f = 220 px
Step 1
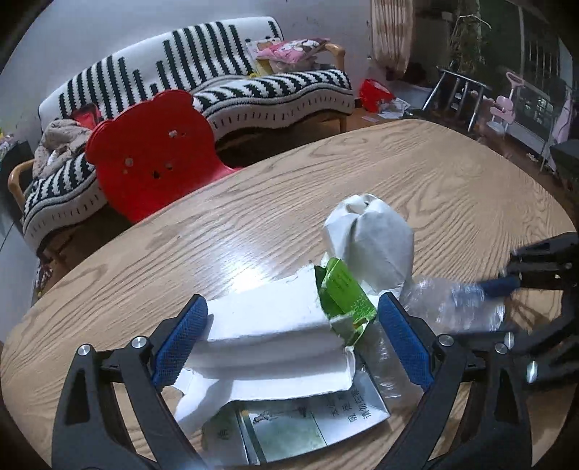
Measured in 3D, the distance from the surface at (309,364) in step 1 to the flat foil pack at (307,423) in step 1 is 37 millimetres.
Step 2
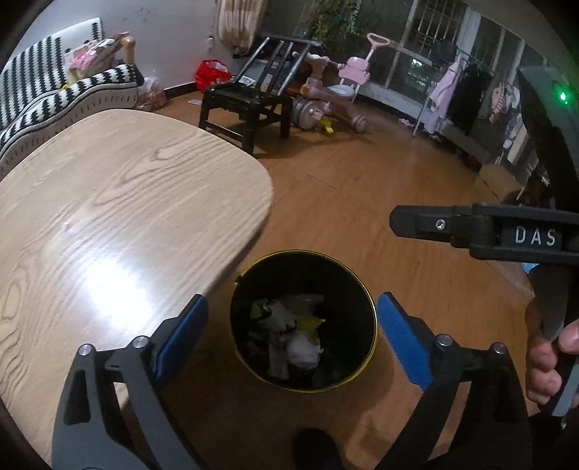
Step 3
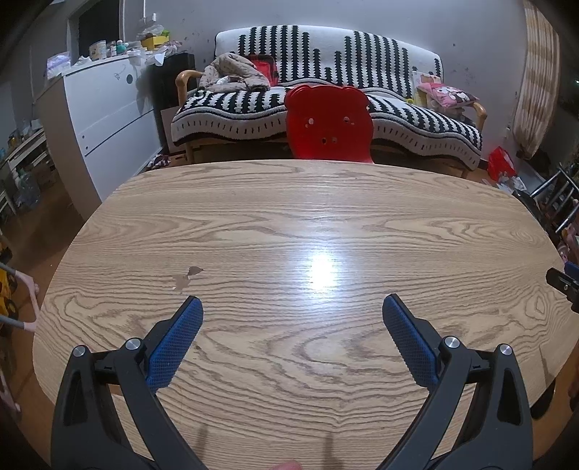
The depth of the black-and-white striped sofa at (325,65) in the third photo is 1087 millimetres.
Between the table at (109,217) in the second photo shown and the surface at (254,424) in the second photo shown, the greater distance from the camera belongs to the surface at (254,424) in the second photo shown.
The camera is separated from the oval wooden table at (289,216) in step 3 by 323 millimetres.
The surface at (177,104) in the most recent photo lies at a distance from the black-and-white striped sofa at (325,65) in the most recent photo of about 1048 millimetres.
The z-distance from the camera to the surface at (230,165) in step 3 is 432 millimetres.
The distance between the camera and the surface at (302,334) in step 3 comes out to 202 millimetres.
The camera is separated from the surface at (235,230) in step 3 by 301 millimetres.
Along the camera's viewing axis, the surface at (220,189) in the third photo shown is 370 millimetres out.
